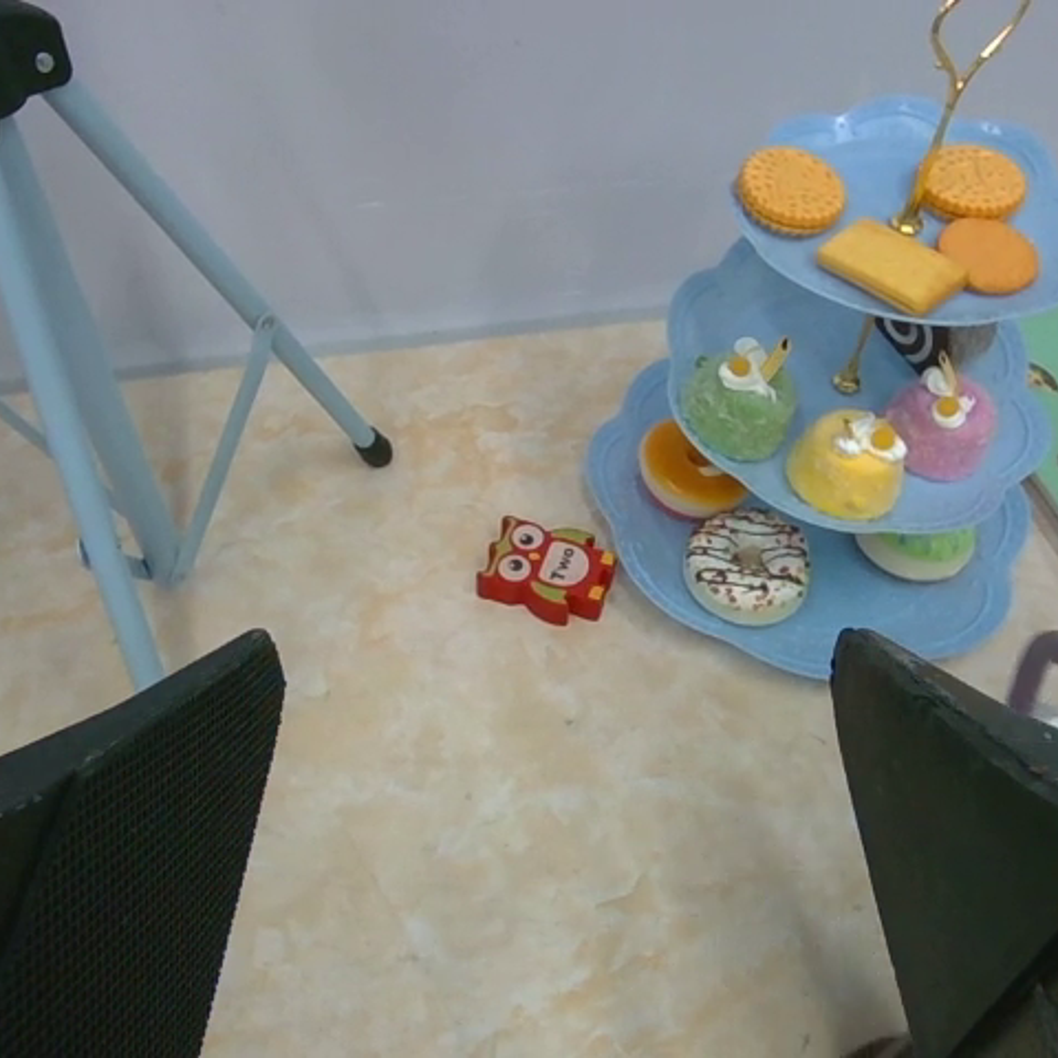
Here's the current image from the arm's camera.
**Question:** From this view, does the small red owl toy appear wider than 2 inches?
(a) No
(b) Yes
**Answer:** b

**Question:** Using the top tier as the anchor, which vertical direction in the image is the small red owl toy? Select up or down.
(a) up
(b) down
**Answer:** b

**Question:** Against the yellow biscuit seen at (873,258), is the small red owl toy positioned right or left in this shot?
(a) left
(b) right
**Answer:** a

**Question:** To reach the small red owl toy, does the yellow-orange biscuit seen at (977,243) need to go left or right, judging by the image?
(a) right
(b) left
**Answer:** b

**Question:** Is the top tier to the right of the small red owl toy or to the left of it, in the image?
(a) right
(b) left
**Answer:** a

